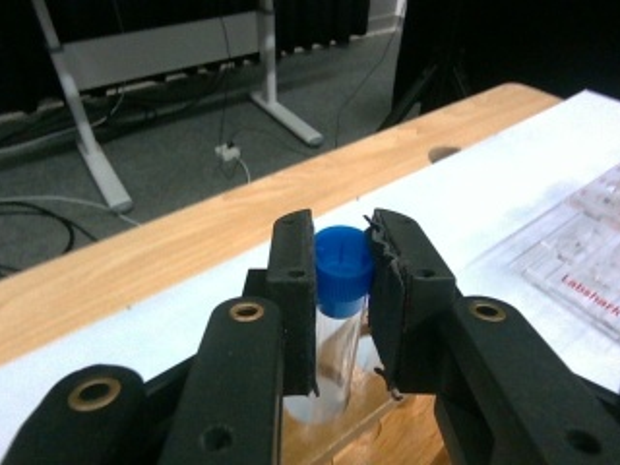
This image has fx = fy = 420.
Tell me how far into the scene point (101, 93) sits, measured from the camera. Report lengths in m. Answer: 1.815 m
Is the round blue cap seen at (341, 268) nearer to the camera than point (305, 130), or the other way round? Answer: the round blue cap seen at (341, 268)
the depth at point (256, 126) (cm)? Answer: 173.8 cm
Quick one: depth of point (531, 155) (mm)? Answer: 426 mm
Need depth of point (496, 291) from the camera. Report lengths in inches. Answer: 11.5 in
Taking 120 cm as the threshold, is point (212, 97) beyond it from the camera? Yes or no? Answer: yes
